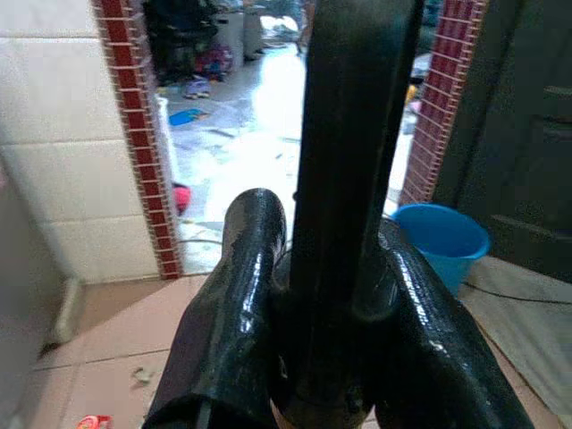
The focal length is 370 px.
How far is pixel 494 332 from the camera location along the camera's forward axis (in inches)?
39.70

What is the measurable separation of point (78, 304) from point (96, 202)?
302 millimetres

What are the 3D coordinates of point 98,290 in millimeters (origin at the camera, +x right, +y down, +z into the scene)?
(-568, 228, 1078)

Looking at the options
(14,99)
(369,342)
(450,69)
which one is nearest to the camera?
(369,342)

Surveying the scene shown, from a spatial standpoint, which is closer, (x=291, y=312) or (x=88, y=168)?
(x=291, y=312)

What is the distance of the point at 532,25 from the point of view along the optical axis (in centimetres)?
91.3

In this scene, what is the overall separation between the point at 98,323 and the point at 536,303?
127.0 centimetres

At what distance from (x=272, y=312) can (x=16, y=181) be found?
1032 millimetres

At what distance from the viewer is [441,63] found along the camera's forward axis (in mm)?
1052

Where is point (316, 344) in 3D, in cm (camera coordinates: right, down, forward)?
(0.4, 2.2, 6.0)

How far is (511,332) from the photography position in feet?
3.303

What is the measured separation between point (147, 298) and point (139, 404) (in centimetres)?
30.9

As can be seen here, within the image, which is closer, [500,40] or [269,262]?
[269,262]

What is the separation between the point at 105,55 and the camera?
78.8 centimetres

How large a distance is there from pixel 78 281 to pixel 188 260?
0.322m

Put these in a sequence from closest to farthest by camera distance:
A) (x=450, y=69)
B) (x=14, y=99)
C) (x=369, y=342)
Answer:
(x=369, y=342) < (x=14, y=99) < (x=450, y=69)

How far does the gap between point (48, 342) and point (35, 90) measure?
621mm

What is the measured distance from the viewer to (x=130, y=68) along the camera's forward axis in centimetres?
81.2

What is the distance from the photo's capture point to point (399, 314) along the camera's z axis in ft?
0.205

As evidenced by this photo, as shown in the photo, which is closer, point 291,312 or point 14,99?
point 291,312

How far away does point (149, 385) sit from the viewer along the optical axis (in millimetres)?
856

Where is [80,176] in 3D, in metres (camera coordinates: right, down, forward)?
(-0.532, -0.093, 0.923)

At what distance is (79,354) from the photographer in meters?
0.911
